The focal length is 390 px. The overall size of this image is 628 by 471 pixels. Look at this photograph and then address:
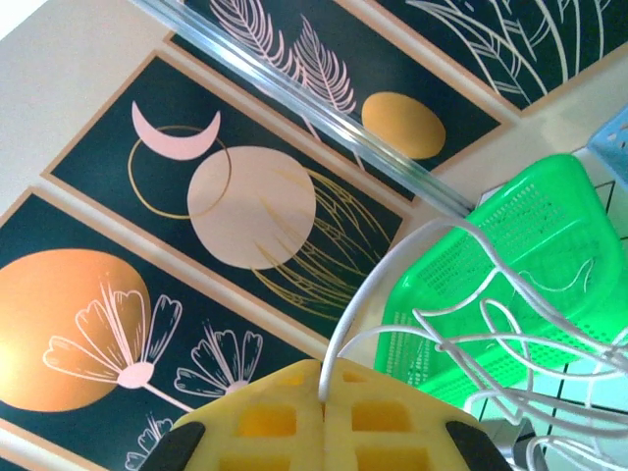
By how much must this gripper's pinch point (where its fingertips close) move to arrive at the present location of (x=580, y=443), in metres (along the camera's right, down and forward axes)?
(0.237, 0.148, 0.250)

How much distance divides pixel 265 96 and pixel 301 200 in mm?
235

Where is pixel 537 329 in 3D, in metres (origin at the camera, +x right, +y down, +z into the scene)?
(0.211, 0.084, 0.362)

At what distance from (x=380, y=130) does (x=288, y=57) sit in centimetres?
23.4

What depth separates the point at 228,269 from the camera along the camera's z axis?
0.721 meters

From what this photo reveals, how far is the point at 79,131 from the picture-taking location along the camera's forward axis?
69.1 cm

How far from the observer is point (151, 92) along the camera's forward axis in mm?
744

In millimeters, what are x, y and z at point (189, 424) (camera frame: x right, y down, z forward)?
(-21, 31, 64)

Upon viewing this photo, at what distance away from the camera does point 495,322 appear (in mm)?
558

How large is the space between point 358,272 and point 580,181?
446 mm

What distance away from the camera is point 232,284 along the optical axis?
0.718m

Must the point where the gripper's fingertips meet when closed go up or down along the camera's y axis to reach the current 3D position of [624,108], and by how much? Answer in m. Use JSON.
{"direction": "up", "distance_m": 0.183}

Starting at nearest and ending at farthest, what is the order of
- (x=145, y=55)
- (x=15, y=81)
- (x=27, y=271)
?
(x=27, y=271) < (x=15, y=81) < (x=145, y=55)

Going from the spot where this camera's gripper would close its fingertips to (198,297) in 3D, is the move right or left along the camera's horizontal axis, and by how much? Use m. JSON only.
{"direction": "left", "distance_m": 0.209}

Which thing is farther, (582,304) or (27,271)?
(27,271)

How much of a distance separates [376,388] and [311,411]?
1.5cm

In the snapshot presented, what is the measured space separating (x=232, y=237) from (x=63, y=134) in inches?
13.66

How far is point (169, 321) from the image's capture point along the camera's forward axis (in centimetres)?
67.4

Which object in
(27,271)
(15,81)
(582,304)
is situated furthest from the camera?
(15,81)

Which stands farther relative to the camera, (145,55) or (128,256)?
(145,55)

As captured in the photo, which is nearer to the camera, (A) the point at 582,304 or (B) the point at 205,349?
(A) the point at 582,304

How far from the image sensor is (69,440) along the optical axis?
1.959 feet

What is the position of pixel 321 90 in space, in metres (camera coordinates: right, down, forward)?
(0.016, -0.304, 0.790)

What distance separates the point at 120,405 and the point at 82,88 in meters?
0.566

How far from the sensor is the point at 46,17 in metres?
0.713

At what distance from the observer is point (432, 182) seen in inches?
33.65

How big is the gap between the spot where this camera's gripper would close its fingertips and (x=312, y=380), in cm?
1.5
